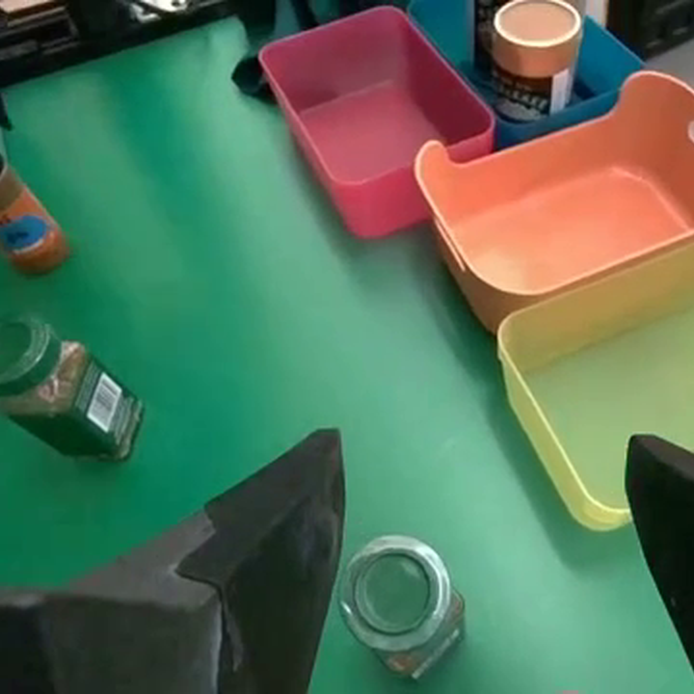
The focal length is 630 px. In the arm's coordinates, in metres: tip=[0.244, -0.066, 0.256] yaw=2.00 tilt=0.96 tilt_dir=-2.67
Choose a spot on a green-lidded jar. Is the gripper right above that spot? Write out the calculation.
Green-lidded jar: at (53, 388)
Where the gripper would land: (481, 671)
Gap right in the picture: about -0.221 m
Gap up in the picture: about 0.122 m
Picture right, in the arm's axes = (cos(yaw), sin(yaw)) = (cos(2.00), sin(2.00)) = (-0.416, 0.909)
Picture up, in the arm's axes = (-sin(yaw), cos(yaw)) = (-0.909, -0.416)
Move = gap right * picture right + gap up * picture up = -0.221 * (-0.416, 0.909) + 0.122 * (-0.909, -0.416) = (-0.019, -0.252) m
New position = tip + move = (0.244, -0.066) + (-0.019, -0.252) = (0.225, -0.318) m
Distance to move = sqrt((-0.019)^2 + (-0.252)^2) = 0.253 m
Lined up (within 0.02 m)? 0.253 >= 0.02, so no
